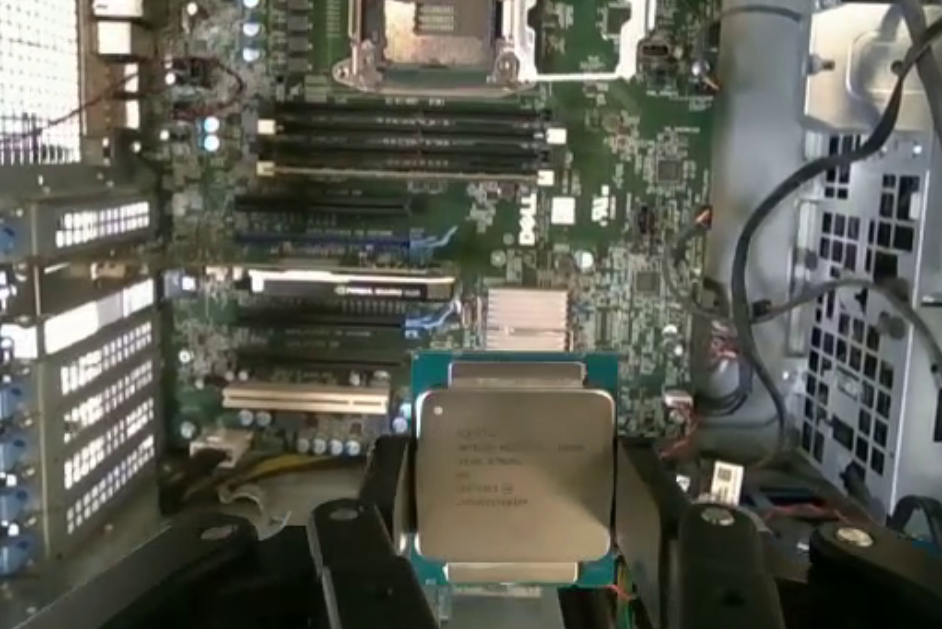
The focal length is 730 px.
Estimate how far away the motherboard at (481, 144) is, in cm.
37.4
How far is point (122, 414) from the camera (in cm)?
34.6
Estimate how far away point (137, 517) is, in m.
0.34
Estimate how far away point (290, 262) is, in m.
0.32
